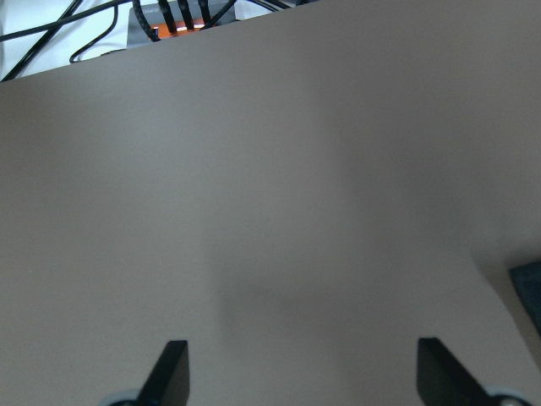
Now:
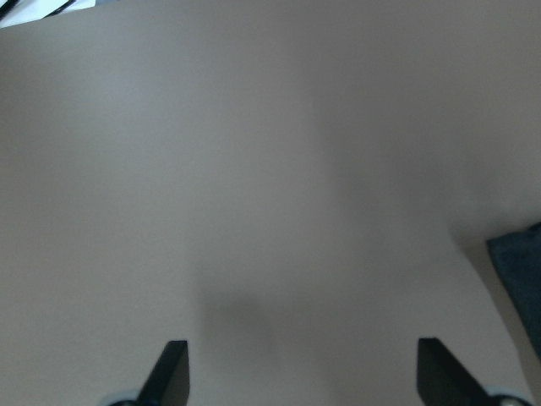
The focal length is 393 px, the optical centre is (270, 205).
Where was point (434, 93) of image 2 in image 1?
[451, 125]
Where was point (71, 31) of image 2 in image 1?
[99, 74]
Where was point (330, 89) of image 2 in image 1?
[350, 124]
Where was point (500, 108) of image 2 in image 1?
[517, 138]
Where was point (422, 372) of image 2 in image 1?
on the gripper
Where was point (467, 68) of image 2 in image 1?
[482, 99]
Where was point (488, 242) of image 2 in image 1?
[510, 270]
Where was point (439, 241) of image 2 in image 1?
[463, 271]
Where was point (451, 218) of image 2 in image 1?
[474, 248]
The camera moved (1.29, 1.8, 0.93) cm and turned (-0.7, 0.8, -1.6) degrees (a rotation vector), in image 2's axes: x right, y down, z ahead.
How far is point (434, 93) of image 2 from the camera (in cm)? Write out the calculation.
In image 1: (451, 125)
Lens distortion: small
Without the rotation = (451, 125) rotated by (0.7, -0.8, 1.6) degrees = (447, 126)
Shift in y = 126 - 93 = 33 px
Pixels from centre = 126 - 205 = -79 px
Depth = (focal length × move down - pixels from centre × move ahead) / shift = (393 × 1.8 - (-79) × 0.93) / 33 = (707.4 - (-73.47)) / 33 = 780.87 / 33 = 23.7 cm
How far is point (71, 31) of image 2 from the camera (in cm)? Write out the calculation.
In image 1: (99, 74)
Lens distortion: small
Without the rotation = (99, 74) rotated by (0.7, -0.8, 1.6) degrees = (96, 63)
Shift in y = 63 - 31 = 32 px
Pixels from centre = 63 - 205 = -142 px
Depth = (focal length × move down - pixels from centre × move ahead) / shift = (393 × 1.8 - (-142) × 0.93) / 32 = (707.4 - (-132.06)) / 32 = 839.46 / 32 = 26.2 cm
